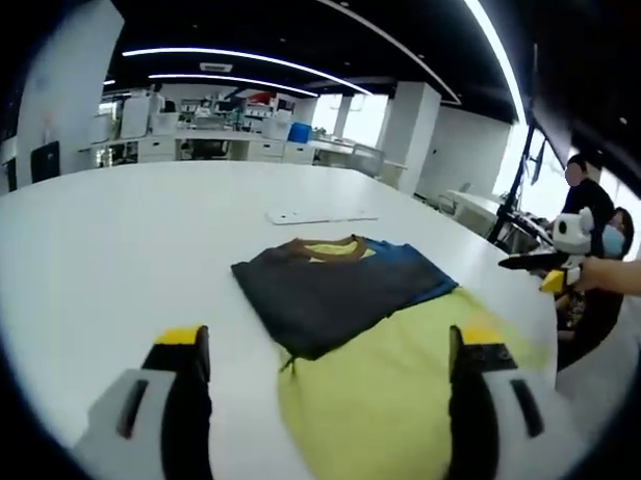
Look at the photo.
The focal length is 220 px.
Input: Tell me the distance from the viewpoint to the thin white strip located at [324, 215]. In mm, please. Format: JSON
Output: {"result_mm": 511}
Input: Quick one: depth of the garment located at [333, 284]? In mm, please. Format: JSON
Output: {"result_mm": 282}
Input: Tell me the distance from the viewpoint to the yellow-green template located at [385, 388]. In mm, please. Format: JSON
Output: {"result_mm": 164}
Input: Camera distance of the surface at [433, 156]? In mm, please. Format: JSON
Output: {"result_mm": 4643}
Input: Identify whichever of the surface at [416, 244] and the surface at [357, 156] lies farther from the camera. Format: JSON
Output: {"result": "surface at [357, 156]"}
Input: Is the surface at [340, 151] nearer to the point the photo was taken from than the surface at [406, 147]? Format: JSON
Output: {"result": true}
